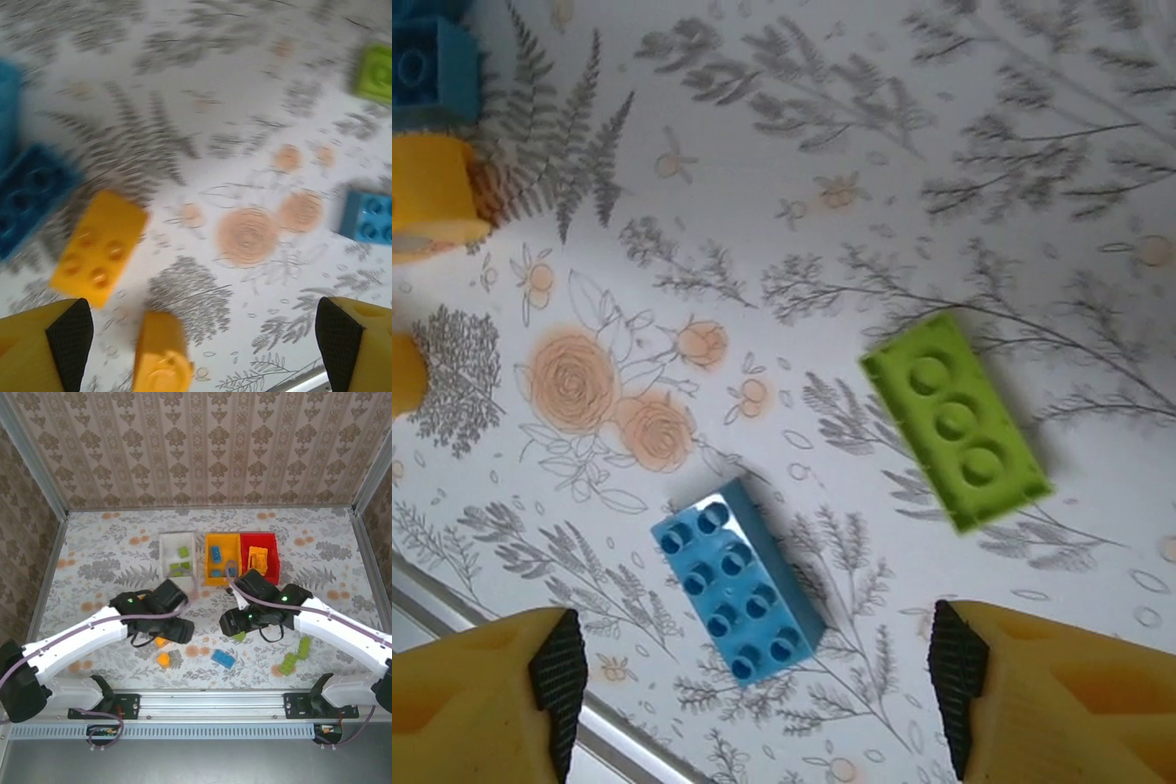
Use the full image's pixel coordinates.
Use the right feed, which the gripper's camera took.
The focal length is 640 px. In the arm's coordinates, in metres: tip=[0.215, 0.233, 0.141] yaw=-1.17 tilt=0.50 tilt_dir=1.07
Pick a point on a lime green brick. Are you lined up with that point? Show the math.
Lime green brick: pixel (954, 420)
Where the gripper would land: (876, 477)
Gap right in the image: about 0.025 m
Gap up in the image: about 0.021 m
Image right, in the arm's axes = (cos(yaw), sin(yaw)) = (cos(-1.17), sin(-1.17)) = (0.390, -0.921)
Image up, in the arm's axes = (-sin(yaw), cos(yaw)) = (0.921, 0.390)
Move = gap right * image right + gap up * image up = 0.025 * (0.390, -0.921) + 0.021 * (0.921, 0.390) = (0.029, -0.015) m
Target = tip + move = (0.215, 0.233) + (0.029, -0.015) = (0.244, 0.218) m
Distance to move = sqrt(0.029^2 + (-0.015)^2) = 0.033 m
Lined up (within 0.02 m)? 0.033 >= 0.02, so no
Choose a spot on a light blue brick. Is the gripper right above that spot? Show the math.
Light blue brick: pixel (737, 581)
Where the gripper would land: (876, 477)
Gap right in the image: about -0.045 m
Gap up in the image: about -0.034 m
Image right, in the arm's axes = (cos(yaw), sin(yaw)) = (cos(-1.17), sin(-1.17)) = (0.390, -0.921)
Image up, in the arm's axes = (-sin(yaw), cos(yaw)) = (0.921, 0.390)
Move = gap right * image right + gap up * image up = -0.045 * (0.390, -0.921) + (-0.034) * (0.921, 0.390) = (-0.049, 0.028) m
Target = tip + move = (0.215, 0.233) + (-0.049, 0.028) = (0.166, 0.261) m
Distance to move = sqrt((-0.049)^2 + 0.028^2) = 0.056 m
Lined up (within 0.02 m)? 0.056 >= 0.02, so no
